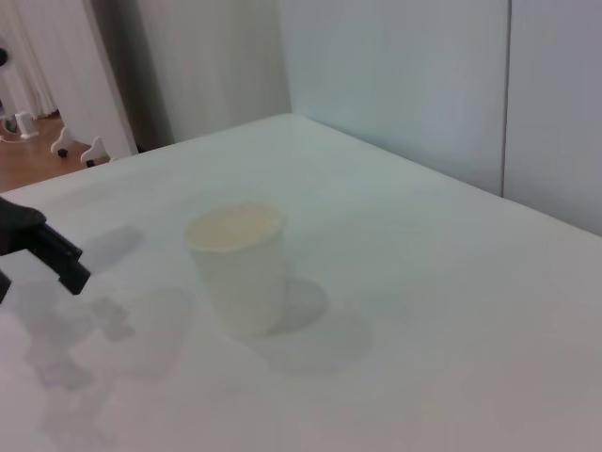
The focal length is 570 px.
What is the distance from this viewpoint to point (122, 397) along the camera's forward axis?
15.08 inches

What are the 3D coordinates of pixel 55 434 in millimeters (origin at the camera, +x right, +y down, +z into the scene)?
(-158, 130, 361)

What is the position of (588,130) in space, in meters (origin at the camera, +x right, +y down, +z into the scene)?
(0.228, -0.079, 0.468)

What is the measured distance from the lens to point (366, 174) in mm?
654

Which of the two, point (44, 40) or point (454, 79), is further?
point (44, 40)

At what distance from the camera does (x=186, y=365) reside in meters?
0.404

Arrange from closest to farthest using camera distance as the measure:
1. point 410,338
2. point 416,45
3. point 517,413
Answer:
1. point 517,413
2. point 410,338
3. point 416,45

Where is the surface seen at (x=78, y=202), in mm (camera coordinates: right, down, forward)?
(-270, -29, 678)

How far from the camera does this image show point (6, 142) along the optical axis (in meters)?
2.766

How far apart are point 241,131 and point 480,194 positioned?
39.9 centimetres

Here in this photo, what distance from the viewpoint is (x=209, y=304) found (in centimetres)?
46.5

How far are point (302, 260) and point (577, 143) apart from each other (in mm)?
252

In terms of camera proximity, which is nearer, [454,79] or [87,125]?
[454,79]

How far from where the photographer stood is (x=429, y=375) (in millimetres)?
369

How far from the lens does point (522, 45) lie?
1.611 ft

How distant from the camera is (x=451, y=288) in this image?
44.7cm

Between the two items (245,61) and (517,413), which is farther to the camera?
(245,61)

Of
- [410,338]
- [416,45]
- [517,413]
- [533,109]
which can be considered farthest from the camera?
[416,45]

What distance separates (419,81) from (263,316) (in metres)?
0.340

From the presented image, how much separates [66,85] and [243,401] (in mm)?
2012

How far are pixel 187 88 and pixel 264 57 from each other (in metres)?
0.484

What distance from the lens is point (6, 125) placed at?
9.672 ft

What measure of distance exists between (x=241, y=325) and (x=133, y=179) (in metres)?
0.377
